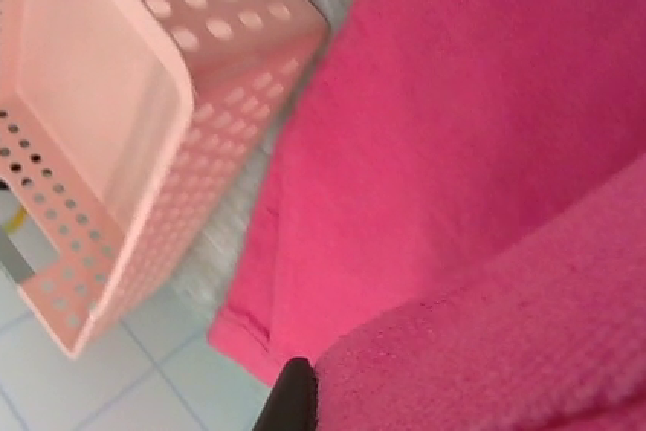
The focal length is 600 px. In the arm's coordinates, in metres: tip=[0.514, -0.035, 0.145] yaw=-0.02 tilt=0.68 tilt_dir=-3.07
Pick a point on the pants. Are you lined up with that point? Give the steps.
Pants: at (559, 115)
Where the gripper would land if it went straight down: (595, 113)
Gap right in the image ≈ -0.011 m
Gap up in the image ≈ -0.004 m
Image right, in the arm's axes = (cos(yaw), sin(yaw)) = (cos(-0.02), sin(-0.02)) = (1.000, -0.020)
Image up, in the arm's axes = (-sin(yaw), cos(yaw)) = (0.020, 1.000)
Move = gap right * image right + gap up * image up = -0.011 * (1.000, -0.020) + (-0.004) * (0.020, 1.000) = (-0.011, -0.004) m
Target = tip + move = (0.514, -0.035) + (-0.011, -0.004) = (0.503, -0.039) m
Length of the move = sqrt((-0.011)^2 + (-0.004)^2) = 0.012 m
Lined up (within 0.02 m)? 0.012 < 0.02, so yes
